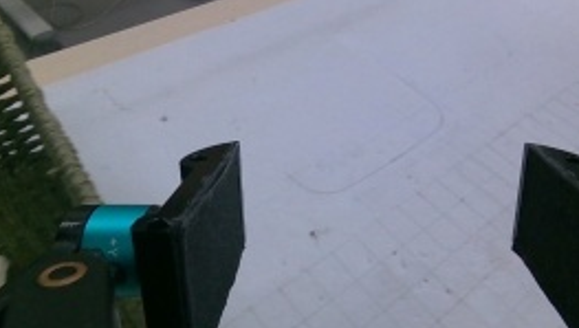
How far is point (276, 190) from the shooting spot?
329mm

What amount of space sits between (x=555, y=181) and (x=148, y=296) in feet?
0.24

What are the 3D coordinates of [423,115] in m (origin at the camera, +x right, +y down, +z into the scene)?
(0.109, -0.039, 0.380)

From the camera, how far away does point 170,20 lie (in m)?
0.50

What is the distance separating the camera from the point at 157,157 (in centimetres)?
35.0

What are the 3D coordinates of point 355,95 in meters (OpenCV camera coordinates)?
(0.056, -0.057, 0.396)

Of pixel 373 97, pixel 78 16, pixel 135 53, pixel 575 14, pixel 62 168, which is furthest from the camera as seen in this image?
pixel 78 16

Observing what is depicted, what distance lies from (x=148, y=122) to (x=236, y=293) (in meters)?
0.16

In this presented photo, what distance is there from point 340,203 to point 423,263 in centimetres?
6.7

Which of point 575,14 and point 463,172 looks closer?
point 463,172

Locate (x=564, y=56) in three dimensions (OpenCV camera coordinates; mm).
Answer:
(269, -105, 439)

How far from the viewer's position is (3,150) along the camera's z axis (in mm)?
322

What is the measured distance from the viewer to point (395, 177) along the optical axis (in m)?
0.34

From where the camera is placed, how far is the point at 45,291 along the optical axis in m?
0.07

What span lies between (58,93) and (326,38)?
0.23 meters

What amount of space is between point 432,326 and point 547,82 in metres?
0.27

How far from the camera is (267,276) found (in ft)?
0.93

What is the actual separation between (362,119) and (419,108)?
0.167 ft

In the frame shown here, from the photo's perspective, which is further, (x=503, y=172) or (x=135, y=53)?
(x=135, y=53)

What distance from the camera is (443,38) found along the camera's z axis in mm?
456

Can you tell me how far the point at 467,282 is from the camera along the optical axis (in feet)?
0.92

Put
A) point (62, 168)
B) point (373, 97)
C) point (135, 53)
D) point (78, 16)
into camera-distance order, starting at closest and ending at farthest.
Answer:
point (62, 168)
point (373, 97)
point (135, 53)
point (78, 16)
